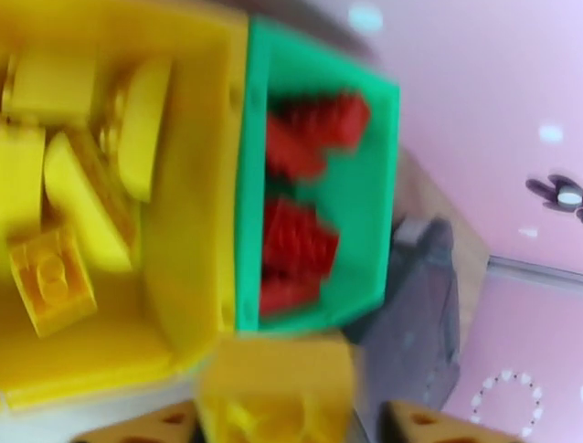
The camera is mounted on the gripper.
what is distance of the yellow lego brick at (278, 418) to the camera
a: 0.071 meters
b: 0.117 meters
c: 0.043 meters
a
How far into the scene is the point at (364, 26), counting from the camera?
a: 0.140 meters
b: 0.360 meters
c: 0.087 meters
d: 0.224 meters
d
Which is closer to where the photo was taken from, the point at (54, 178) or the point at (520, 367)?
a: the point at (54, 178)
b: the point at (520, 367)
a
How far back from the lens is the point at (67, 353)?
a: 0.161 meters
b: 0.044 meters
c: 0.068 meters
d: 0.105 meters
a
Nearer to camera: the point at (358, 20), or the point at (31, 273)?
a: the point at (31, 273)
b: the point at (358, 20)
a
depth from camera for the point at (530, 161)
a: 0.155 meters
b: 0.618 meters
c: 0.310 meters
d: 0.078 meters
c
